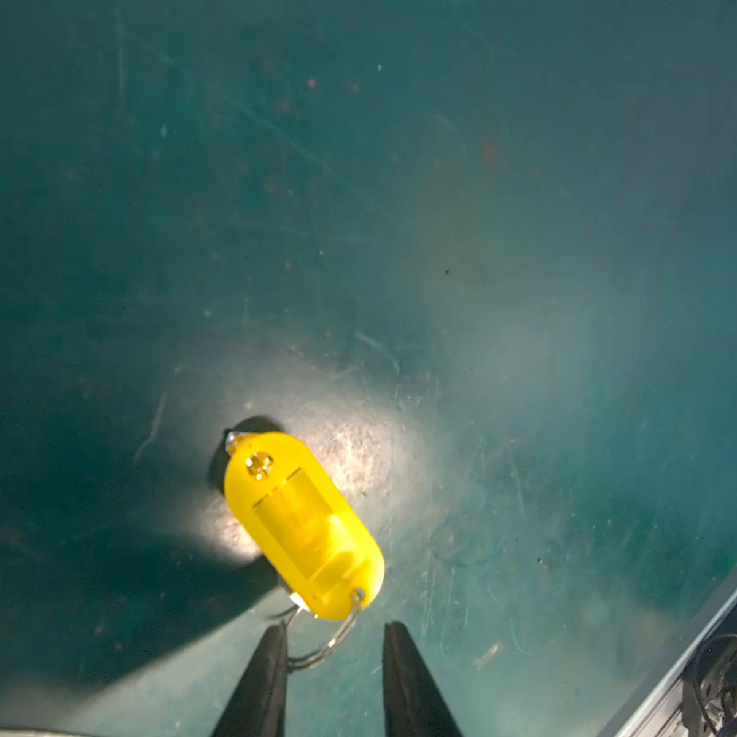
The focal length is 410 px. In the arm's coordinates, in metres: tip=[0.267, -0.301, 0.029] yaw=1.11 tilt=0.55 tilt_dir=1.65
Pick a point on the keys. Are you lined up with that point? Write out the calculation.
Keys: pixel (303, 520)
Spot straight below the gripper: (291, 601)
Error right in the picture ≈ -0.003 m
Error up in the picture ≈ 0.027 m
Picture right, in the arm's axes = (cos(yaw), sin(yaw)) = (cos(1.11), sin(1.11)) = (0.445, 0.896)
Picture up, in the arm's axes = (-sin(yaw), cos(yaw)) = (-0.896, 0.445)
Move = error right · picture right + error up · picture up = -0.003 · (0.445, 0.896) + 0.027 · (-0.896, 0.445) = (-0.026, 0.009) m
Goal = tip + move = (0.267, -0.301) + (-0.026, 0.009) = (0.241, -0.292) m
Distance to move = √((-0.026)² + 0.009²) = 0.028 m
Lined up (within 0.02 m)? 0.028 ≥ 0.02, so no
